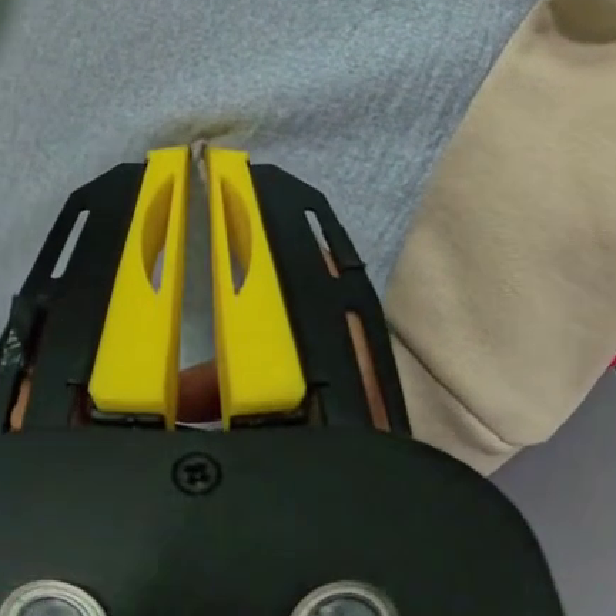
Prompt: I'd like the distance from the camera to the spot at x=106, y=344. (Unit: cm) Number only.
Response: 6.6

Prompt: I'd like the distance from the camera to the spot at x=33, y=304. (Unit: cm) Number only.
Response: 6.6

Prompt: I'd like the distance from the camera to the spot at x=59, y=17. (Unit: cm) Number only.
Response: 10.4

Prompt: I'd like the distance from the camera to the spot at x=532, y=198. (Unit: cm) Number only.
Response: 11.4

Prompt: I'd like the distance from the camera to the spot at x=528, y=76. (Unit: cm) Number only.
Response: 11.1

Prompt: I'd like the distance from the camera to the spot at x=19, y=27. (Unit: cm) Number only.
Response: 10.5

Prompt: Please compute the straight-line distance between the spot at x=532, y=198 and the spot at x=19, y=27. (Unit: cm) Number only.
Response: 20.9

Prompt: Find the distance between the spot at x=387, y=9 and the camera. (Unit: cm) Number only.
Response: 11.0

